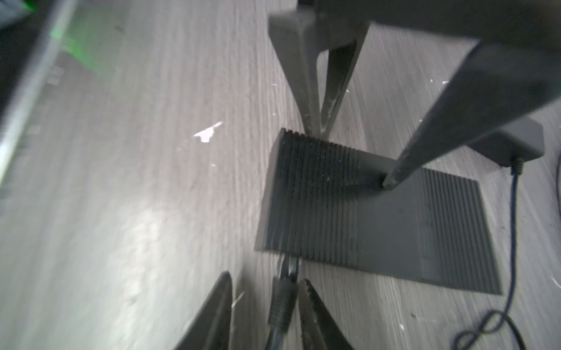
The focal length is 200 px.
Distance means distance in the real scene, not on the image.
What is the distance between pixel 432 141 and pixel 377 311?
0.10 meters

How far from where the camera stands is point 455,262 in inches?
4.54

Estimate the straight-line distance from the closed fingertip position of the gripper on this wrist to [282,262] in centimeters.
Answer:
2.6

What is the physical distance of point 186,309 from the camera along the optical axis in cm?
10.4

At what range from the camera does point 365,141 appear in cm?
16.0

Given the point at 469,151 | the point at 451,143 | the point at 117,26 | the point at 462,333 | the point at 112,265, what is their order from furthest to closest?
the point at 469,151, the point at 117,26, the point at 462,333, the point at 112,265, the point at 451,143

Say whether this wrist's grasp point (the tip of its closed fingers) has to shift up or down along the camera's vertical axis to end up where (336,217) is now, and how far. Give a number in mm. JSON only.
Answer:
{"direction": "up", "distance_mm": 29}

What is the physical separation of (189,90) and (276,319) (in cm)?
15.2

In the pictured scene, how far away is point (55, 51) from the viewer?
13.6 centimetres

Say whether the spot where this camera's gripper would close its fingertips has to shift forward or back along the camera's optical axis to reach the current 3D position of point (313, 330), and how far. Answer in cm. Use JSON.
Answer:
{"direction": "back", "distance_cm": 3.0}

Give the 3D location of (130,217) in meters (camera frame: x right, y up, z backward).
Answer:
(-0.079, -0.022, -0.113)

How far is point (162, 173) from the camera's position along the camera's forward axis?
0.12m

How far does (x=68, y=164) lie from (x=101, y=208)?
33 millimetres

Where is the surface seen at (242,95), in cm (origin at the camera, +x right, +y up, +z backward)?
(-2.0, 6.0, -15.3)

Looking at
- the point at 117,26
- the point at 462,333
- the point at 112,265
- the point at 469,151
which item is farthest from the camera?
the point at 469,151

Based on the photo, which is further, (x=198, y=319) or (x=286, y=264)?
(x=286, y=264)

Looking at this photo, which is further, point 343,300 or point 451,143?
point 343,300

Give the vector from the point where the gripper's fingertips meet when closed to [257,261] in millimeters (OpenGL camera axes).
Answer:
(-5, 3, -23)

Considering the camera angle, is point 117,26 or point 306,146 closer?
point 306,146

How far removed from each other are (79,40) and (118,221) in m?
0.13

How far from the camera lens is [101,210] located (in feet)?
0.36

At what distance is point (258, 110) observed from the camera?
15.1 centimetres

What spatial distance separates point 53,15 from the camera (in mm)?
144

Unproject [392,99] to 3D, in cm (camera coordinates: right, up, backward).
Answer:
(11.5, 6.7, -18.2)

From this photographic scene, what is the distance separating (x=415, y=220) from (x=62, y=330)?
0.19 m

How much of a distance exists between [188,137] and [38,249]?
94mm

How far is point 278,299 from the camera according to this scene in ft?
0.36
